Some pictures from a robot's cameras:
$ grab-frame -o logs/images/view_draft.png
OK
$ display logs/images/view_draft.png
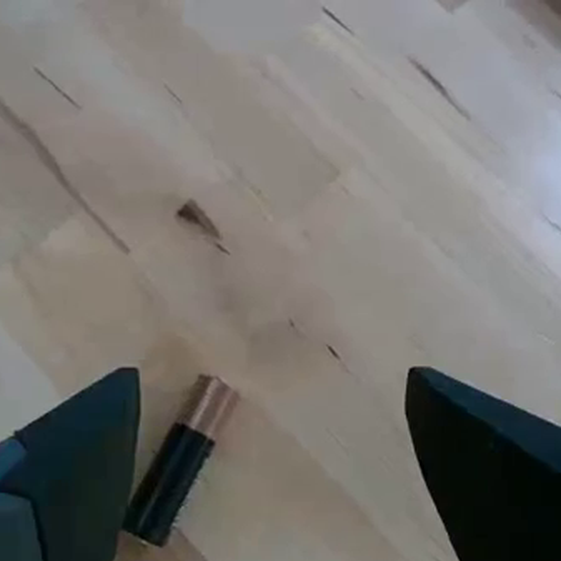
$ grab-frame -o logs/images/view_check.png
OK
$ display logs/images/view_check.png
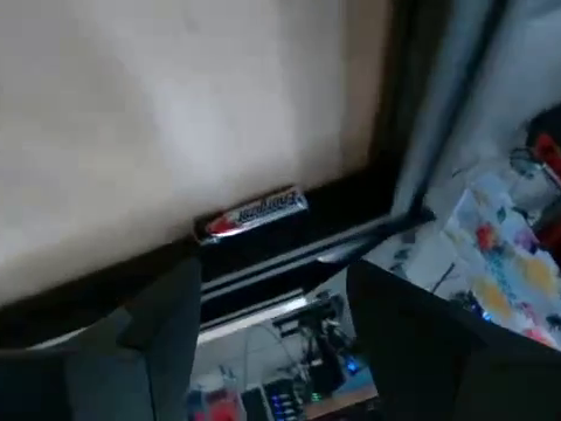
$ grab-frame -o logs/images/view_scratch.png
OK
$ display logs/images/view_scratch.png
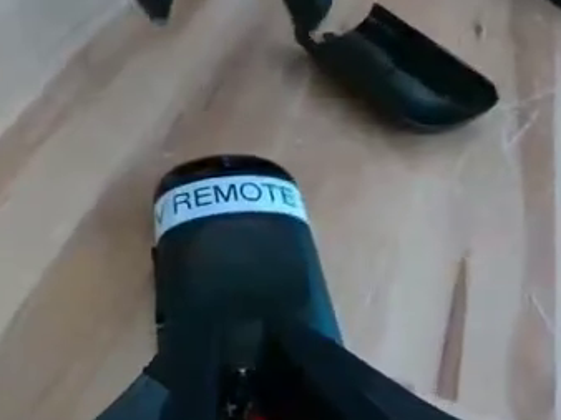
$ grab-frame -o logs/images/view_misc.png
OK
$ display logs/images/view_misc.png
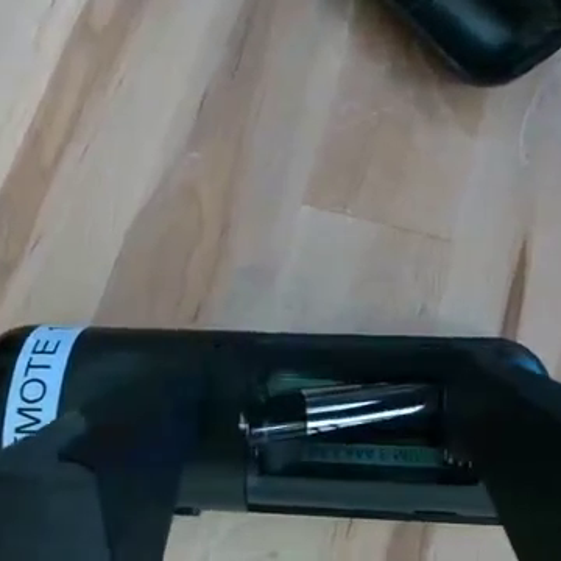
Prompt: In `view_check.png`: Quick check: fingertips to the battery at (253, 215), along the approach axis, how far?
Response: 3.8cm.

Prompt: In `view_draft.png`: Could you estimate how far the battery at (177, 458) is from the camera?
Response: 15.6cm.

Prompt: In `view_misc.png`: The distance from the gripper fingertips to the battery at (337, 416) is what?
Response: 1.0cm.

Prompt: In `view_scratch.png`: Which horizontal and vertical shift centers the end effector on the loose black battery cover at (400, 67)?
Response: Right 5.9cm, then up 4.5cm.

